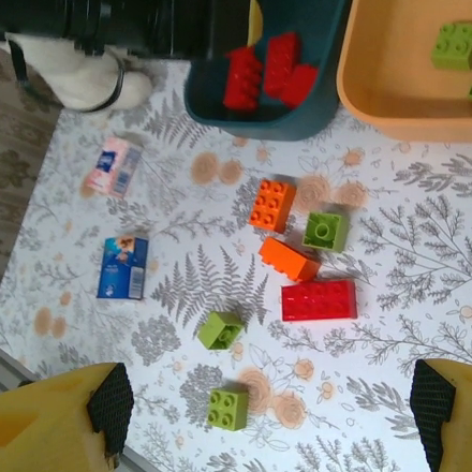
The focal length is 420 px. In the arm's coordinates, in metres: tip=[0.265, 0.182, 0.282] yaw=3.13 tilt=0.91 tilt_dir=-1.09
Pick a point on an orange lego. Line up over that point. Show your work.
Orange lego: at (277, 253)
Where the gripper would land: (456, 366)
Gap right in the picture: about -0.131 m
Gap up in the picture: about 0.097 m
Picture right, in the arm's axes = (cos(yaw), sin(yaw)) = (cos(3.13), sin(3.13)) = (-1.000, 0.012)
Picture up, in the arm's axes = (-sin(yaw), cos(yaw)) = (-0.012, -1.000)
Move = gap right * picture right + gap up * picture up = -0.131 * (-1.000, 0.012) + 0.097 * (-0.012, -1.000) = (0.130, -0.099) m
Target = tip + move = (0.265, 0.182) + (0.130, -0.099) = (0.395, 0.083) m
Length of the move = sqrt(0.130^2 + (-0.099)^2) = 0.163 m
Lined up before the move (within 0.02 m)? 0.163 >= 0.02, so no
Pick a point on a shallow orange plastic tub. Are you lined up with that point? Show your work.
Shallow orange plastic tub: at (391, 86)
Where the gripper would land: (456, 366)
Gap right in the picture: about -0.019 m
Gap up in the picture: about 0.246 m
Picture right, in the arm's axes = (cos(yaw), sin(yaw)) = (cos(3.13), sin(3.13)) = (-1.000, 0.012)
Picture up, in the arm's axes = (-sin(yaw), cos(yaw)) = (-0.012, -1.000)
Move = gap right * picture right + gap up * picture up = -0.019 * (-1.000, 0.012) + 0.246 * (-0.012, -1.000) = (0.016, -0.246) m
Target = tip + move = (0.265, 0.182) + (0.016, -0.246) = (0.281, -0.064) m
Length of the move = sqrt(0.016^2 + (-0.246)^2) = 0.247 m
Lined up (within 0.02 m)? 0.247 >= 0.02, so no
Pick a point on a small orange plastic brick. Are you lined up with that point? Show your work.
Small orange plastic brick: at (277, 194)
Where the gripper would land: (456, 366)
Gap right in the picture: about -0.136 m
Gap up in the picture: about 0.159 m
Picture right, in the arm's axes = (cos(yaw), sin(yaw)) = (cos(3.13), sin(3.13)) = (-1.000, 0.012)
Picture up, in the arm's axes = (-sin(yaw), cos(yaw)) = (-0.012, -1.000)
Move = gap right * picture right + gap up * picture up = -0.136 * (-1.000, 0.012) + 0.159 * (-0.012, -1.000) = (0.134, -0.161) m
Target = tip + move = (0.265, 0.182) + (0.134, -0.161) = (0.399, 0.021) m
Length of the move = sqrt(0.134^2 + (-0.161)^2) = 0.209 m
Lined up (within 0.02 m)? 0.209 >= 0.02, so no
